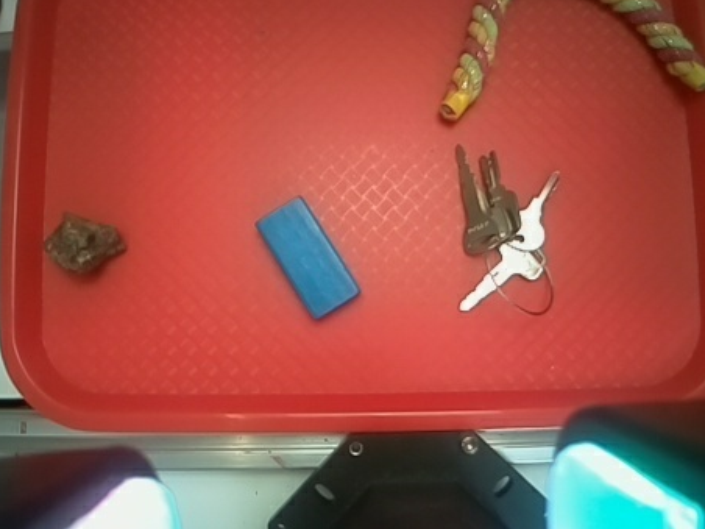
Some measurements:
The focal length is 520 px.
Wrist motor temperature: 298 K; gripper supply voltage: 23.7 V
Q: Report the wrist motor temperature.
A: The wrist motor temperature is 298 K.
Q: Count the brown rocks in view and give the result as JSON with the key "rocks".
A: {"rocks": 1}
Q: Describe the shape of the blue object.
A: A rectangular block
Q: width of the rock at pixel (86,244), in centimetres?
A: 3.5cm
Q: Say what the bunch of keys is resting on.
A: The keys are resting on a red tray.
